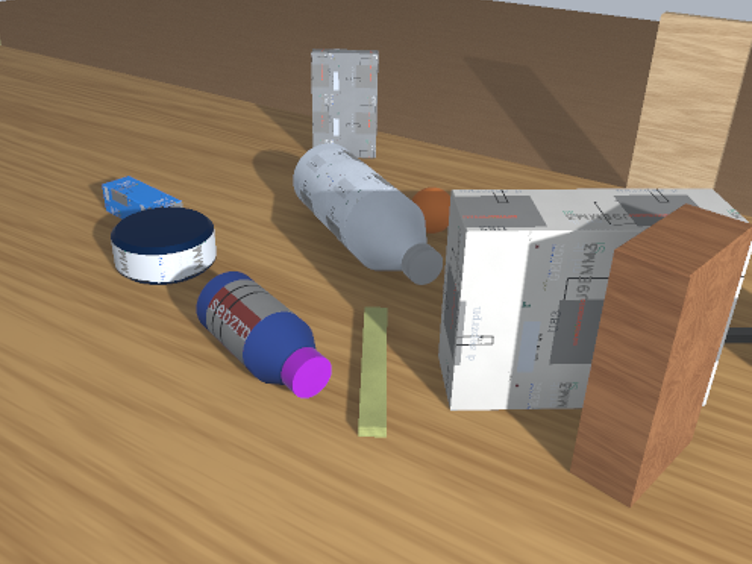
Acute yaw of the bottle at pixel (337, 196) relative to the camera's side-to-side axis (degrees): 64 degrees
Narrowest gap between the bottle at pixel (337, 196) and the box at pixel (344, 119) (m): 0.12 meters
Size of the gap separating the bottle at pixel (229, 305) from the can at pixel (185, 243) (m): 0.08 meters
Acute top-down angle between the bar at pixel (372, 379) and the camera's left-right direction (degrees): 89 degrees
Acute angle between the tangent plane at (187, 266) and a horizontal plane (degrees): 90 degrees
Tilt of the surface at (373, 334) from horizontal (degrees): 0 degrees
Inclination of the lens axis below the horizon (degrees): 30 degrees
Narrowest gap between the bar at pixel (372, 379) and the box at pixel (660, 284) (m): 0.11 meters
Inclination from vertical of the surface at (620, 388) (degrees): 0 degrees
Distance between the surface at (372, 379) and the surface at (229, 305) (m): 0.11 meters
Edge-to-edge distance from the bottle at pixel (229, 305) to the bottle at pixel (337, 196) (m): 0.10 meters
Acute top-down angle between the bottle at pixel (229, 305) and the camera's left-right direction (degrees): 52 degrees
